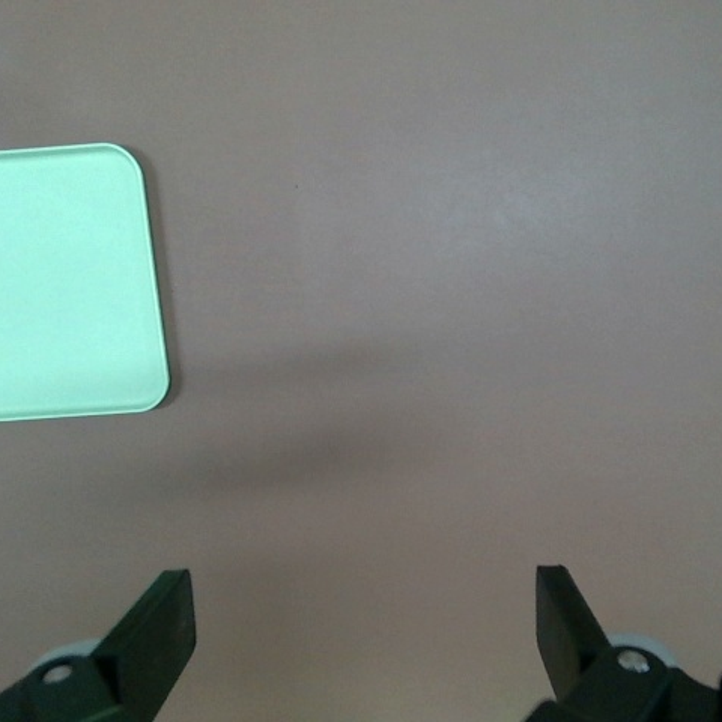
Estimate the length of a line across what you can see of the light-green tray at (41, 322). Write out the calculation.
Actual size ≈ 26.9 cm
Edge pixels: (26, 148), (44, 417)
Size in the image = √((44 - 26)² + (417 - 148)²) = 270 px
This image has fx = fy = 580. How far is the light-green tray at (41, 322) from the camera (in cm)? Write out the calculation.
Distance from the camera = focal length × actual size / size in the image = 580 × 26.9 / 270 = 57.8 cm
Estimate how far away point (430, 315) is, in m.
0.584
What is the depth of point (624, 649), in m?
0.109
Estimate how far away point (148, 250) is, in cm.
57.5
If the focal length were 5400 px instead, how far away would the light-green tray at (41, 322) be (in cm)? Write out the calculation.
Distance from the camera = focal length × actual size / size in the image = 5400 × 26.9 / 270 = 538.0 cm
